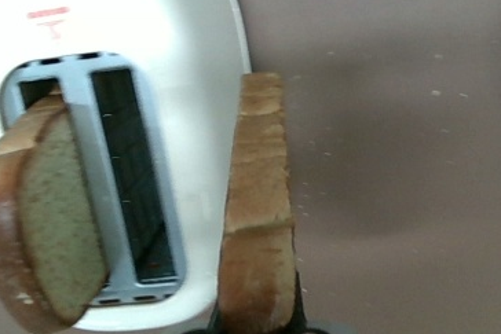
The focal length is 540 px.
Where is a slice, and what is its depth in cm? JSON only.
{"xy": [36, 228], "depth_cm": 24.6}
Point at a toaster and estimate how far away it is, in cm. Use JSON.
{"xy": [136, 33], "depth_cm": 27.4}
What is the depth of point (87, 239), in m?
0.296
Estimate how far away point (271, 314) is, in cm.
11.9
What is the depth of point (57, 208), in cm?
26.8
